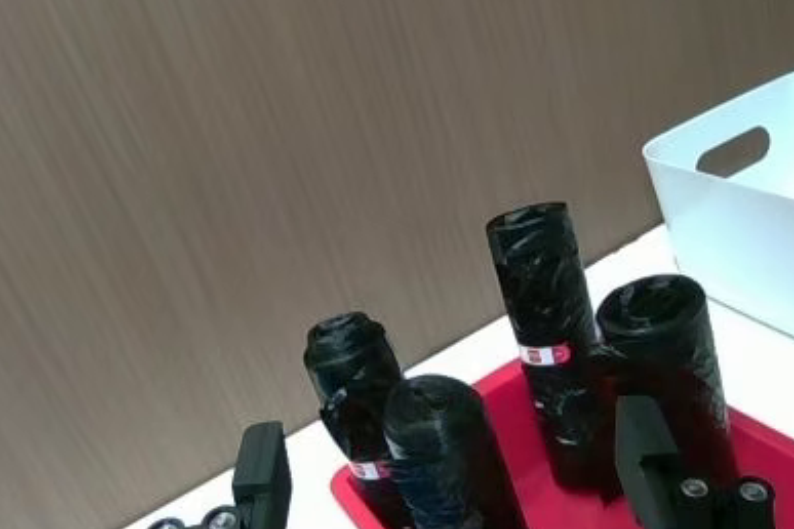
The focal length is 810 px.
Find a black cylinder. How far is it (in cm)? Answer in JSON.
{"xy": [448, 468], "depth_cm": 29.7}
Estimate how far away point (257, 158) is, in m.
0.557
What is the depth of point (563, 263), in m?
0.427
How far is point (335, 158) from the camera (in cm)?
58.3
